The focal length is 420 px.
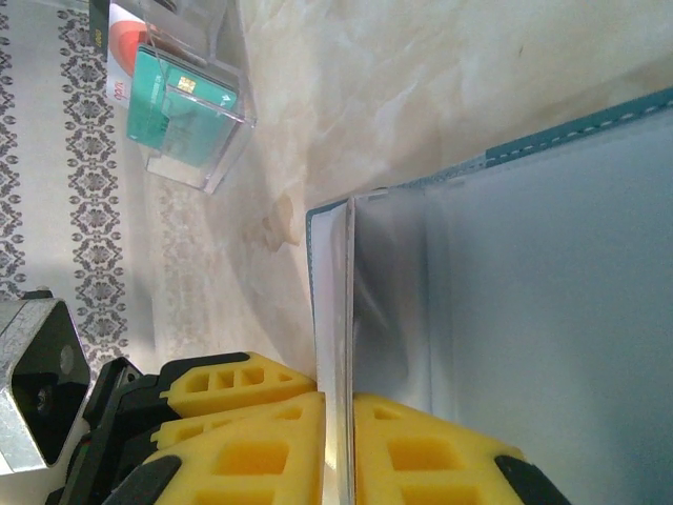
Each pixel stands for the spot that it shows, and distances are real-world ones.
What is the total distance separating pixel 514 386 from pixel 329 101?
0.405 feet

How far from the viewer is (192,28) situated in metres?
0.23

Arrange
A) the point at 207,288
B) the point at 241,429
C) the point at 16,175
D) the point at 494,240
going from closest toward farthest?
1. the point at 241,429
2. the point at 494,240
3. the point at 207,288
4. the point at 16,175

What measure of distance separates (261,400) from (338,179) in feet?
0.31

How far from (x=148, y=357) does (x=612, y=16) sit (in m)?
0.76

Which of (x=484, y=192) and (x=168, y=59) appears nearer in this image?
(x=484, y=192)

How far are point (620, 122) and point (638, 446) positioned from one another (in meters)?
0.06

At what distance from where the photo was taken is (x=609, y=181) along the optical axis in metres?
0.07

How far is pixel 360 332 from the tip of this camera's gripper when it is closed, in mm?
33

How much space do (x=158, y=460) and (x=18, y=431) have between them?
0.09 m

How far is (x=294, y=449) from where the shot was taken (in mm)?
67

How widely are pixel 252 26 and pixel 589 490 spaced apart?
24.6 cm

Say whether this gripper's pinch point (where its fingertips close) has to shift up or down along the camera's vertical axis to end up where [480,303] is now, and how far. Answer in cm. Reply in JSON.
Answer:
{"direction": "up", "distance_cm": 2.4}

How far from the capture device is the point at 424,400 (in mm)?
115

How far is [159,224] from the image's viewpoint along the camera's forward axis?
0.54 m

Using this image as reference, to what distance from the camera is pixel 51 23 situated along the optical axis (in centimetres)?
65.1

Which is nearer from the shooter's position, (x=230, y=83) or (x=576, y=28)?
(x=576, y=28)

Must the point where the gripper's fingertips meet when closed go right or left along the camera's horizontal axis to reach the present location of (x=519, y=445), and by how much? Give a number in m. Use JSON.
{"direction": "right", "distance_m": 0.039}

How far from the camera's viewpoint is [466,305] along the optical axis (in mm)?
101

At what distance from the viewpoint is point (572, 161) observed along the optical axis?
8.1 centimetres

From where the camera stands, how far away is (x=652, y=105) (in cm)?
7.1

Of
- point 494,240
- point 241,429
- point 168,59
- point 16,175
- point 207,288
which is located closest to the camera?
point 241,429

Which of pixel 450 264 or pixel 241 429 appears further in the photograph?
pixel 450 264

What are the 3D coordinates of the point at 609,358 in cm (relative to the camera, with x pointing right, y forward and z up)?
(4.9, 7.3, -1.8)

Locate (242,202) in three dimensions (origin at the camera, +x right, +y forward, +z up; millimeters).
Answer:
(-59, 258, 34)

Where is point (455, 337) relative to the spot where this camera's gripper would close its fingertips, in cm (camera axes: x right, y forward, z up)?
(2.9, 1.1, 1.5)

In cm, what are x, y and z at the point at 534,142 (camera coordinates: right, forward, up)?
(4.3, 8.9, 2.5)
